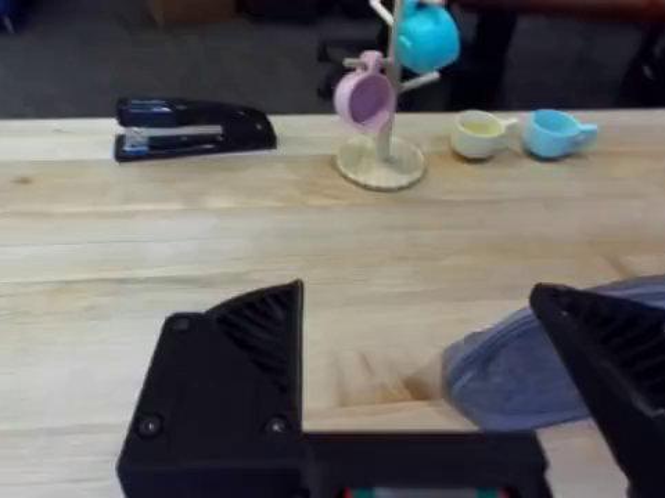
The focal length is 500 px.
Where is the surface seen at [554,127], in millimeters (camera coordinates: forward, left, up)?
(621, -265, 145)

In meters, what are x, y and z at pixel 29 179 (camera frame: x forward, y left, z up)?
(0.530, 0.328, 0.076)

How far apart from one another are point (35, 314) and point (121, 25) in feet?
9.71

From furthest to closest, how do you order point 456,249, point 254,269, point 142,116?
point 142,116 > point 456,249 > point 254,269

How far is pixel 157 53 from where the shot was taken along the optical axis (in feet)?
8.65

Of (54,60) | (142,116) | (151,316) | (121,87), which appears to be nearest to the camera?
(151,316)

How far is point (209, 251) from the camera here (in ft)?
1.55

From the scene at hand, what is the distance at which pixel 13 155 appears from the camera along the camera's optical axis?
1.822ft

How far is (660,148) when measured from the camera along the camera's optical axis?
65.0cm

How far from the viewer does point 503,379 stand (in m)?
0.35

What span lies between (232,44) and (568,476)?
2.80 meters

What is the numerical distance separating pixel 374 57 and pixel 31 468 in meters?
0.44

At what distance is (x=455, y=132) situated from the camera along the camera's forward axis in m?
0.59

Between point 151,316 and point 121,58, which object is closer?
point 151,316

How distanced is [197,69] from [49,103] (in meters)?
0.71

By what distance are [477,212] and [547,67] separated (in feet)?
7.83

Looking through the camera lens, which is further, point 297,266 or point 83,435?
point 297,266

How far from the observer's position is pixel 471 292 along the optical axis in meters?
0.46

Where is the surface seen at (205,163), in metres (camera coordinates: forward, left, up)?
(0.568, 0.144, 0.097)

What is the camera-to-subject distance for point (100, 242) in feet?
1.55

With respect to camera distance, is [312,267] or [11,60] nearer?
[312,267]

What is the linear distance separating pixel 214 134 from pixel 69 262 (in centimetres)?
21.7

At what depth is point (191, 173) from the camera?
1.818 ft
